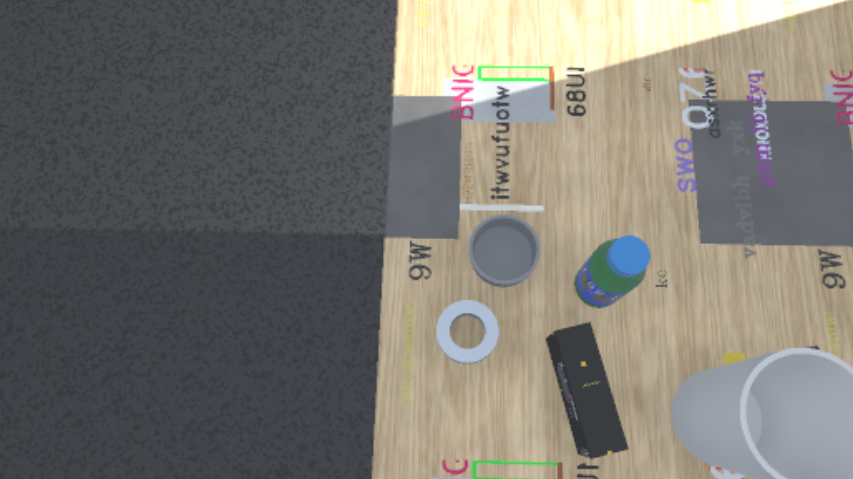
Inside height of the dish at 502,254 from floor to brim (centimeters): 2.3 cm
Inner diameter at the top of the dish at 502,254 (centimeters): 5.9 cm
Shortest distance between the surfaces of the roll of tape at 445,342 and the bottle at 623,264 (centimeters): 8.1 cm
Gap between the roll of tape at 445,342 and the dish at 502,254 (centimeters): 2.1 cm
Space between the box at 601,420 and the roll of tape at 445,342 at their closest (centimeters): 4.4 cm
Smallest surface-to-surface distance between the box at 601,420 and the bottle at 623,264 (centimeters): 2.6 cm
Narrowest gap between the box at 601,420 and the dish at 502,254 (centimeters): 5.4 cm
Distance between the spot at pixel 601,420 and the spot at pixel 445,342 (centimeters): 14.8 cm
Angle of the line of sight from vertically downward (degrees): 15°
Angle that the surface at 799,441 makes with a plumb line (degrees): 2°
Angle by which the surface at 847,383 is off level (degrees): 88°
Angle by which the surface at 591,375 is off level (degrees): 0°
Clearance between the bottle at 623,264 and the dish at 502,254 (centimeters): 3.8 cm
